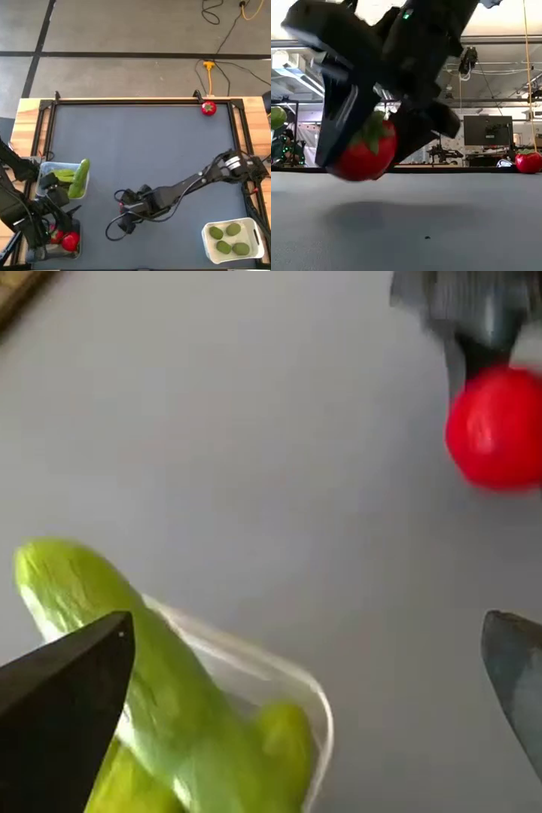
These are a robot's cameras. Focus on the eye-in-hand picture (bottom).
Q: lateral offset of the red ball at pixel [506, 426] from the end effector's fingertips. I need it in mm. Leave out the unit. Use signs: + is right. Answer: 106
Compute the up-down displacement of the red ball at pixel [506, 426] from the gripper's pointing axis in the tool frame. I need it in mm. Leave out the unit. Positive means up. Answer: 30
How far in front of the tool tip does the red ball at pixel [506, 426] sit along the tool axis, ignoring sideways offset (mm)? Leave out the unit. Answer: 144
